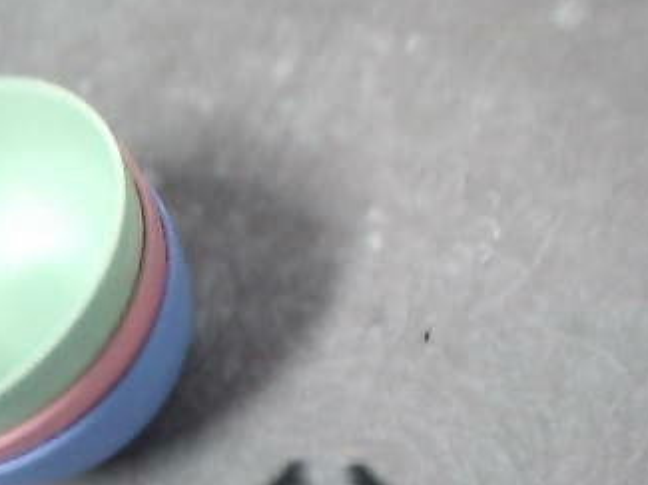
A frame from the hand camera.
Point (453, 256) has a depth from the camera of 39.1 centimetres.
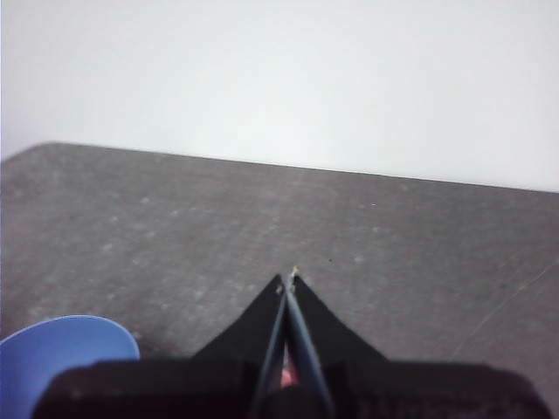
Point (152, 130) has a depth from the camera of 89.4 centimetres.
